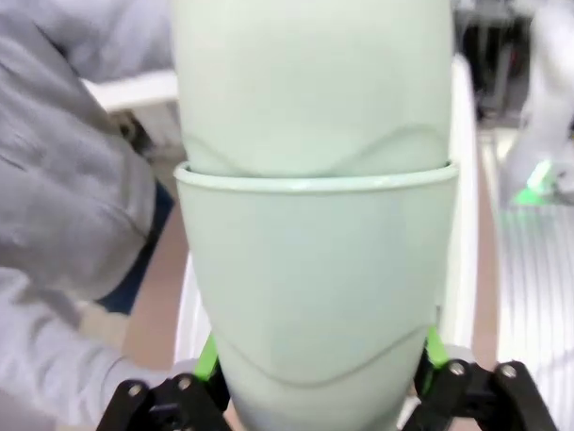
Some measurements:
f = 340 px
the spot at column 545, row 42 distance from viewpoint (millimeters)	407
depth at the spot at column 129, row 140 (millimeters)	2467
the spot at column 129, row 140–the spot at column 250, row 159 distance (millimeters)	2760
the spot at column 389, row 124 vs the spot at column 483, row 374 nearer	spot at column 389, row 124
